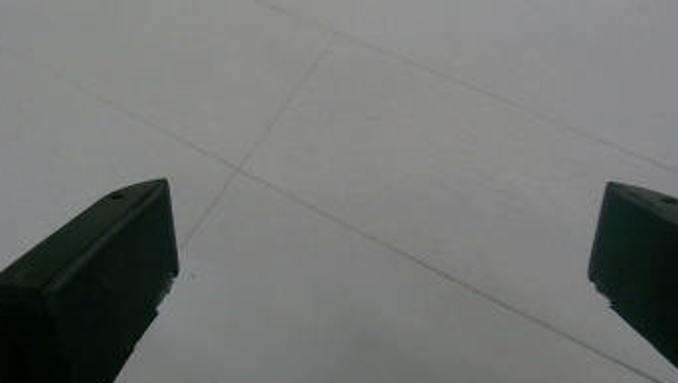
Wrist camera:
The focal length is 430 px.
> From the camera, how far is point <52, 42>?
Roughly 22.1 cm
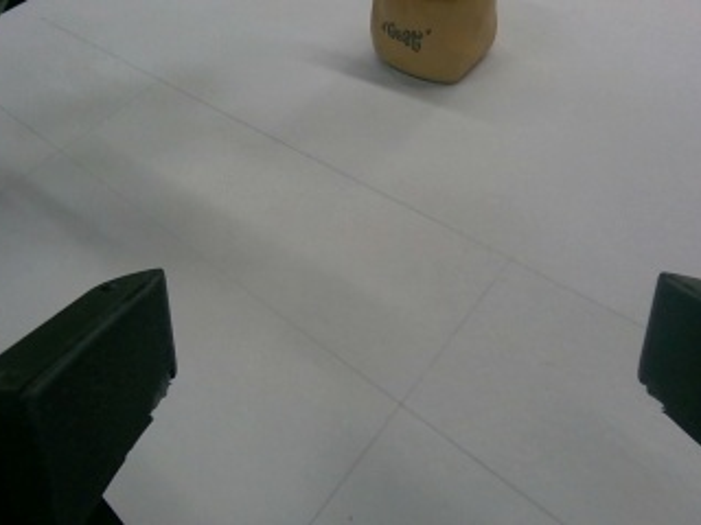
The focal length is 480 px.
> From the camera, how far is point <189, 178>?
Roughly 30.8 cm
